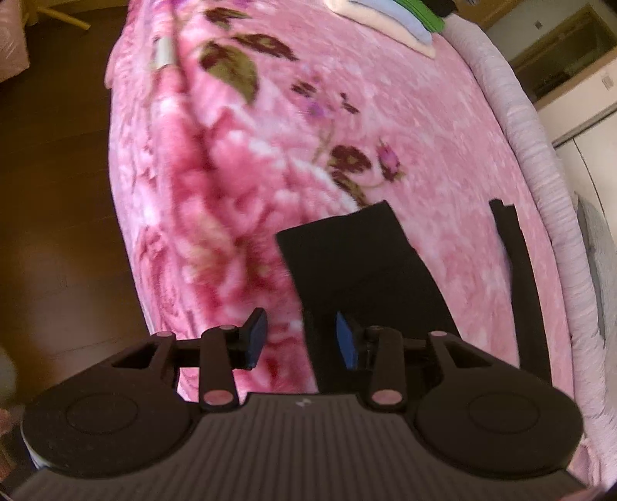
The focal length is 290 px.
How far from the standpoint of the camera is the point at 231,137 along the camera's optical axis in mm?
184

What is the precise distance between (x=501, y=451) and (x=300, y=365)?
140 millimetres

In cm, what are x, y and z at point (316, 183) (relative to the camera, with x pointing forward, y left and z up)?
(20.7, -0.8, 4.8)

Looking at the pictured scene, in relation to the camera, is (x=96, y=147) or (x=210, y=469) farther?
(x=96, y=147)

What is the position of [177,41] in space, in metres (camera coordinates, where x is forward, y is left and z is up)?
(0.190, 0.114, 0.185)

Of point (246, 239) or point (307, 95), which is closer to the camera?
point (246, 239)

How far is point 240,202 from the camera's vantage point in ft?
0.582

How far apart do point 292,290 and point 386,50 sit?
44.6cm

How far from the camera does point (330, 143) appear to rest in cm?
22.8

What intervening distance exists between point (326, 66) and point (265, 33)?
0.075 metres

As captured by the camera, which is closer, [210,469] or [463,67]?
[210,469]

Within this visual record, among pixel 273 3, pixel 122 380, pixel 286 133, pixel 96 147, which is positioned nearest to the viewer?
pixel 122 380

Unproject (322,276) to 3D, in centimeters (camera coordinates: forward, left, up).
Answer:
(18.3, -1.1, -1.7)

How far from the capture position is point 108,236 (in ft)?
1.936

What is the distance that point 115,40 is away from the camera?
0.744 m

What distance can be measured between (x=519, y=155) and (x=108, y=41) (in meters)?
1.506

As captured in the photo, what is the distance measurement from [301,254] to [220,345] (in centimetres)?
10.3

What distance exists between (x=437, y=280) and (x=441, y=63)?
615 millimetres

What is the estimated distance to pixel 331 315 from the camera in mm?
177

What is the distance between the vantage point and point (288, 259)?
181 millimetres

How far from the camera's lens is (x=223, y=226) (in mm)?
169

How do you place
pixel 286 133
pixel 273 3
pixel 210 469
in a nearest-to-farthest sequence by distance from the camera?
pixel 210 469 < pixel 286 133 < pixel 273 3

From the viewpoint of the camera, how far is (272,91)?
0.696 ft
